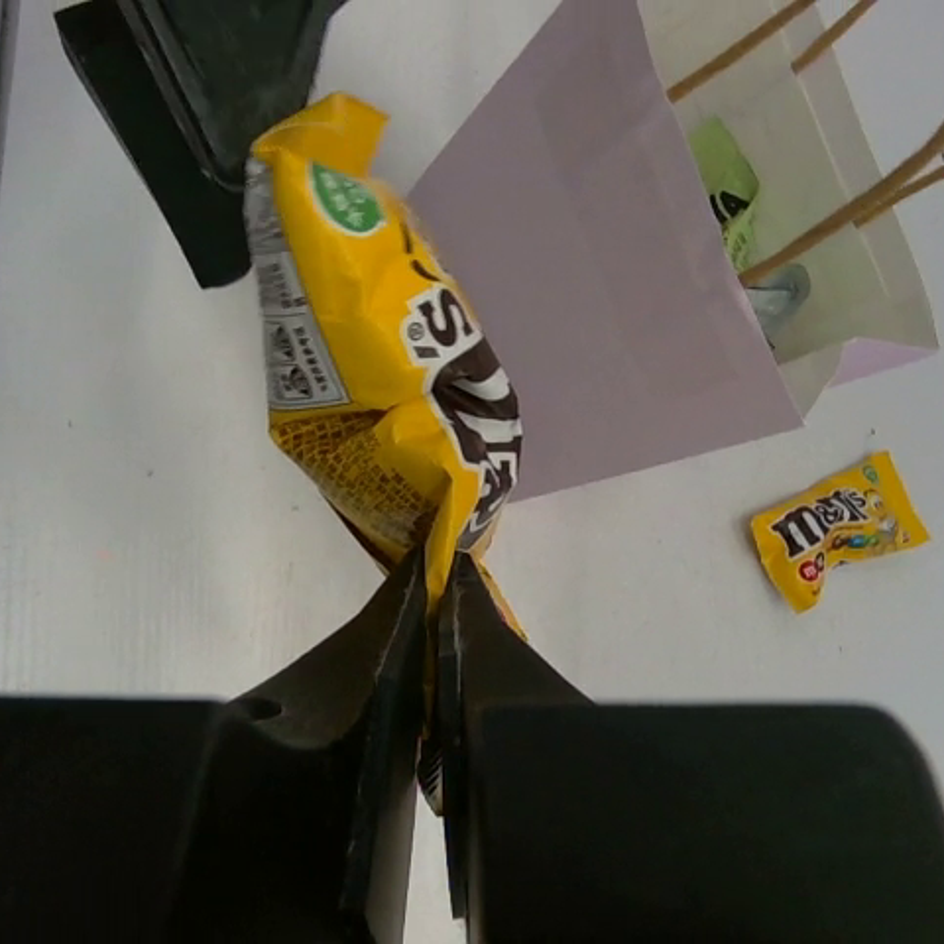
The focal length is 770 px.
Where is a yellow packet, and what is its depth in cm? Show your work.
Location: (856, 516)
Opposite edges: (812, 486), (852, 560)
Size in the image = √((852 - 812)² + (560 - 486)²) = 84 px
Actual size ≈ 5.5 cm
Depth = focal length · actual size / size in the image = 770 · 5.5 / 84 = 50.4 cm
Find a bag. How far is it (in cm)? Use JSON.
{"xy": [563, 205], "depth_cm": 26.4}
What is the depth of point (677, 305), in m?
0.235
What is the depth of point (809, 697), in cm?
47.4
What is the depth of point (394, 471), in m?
0.130
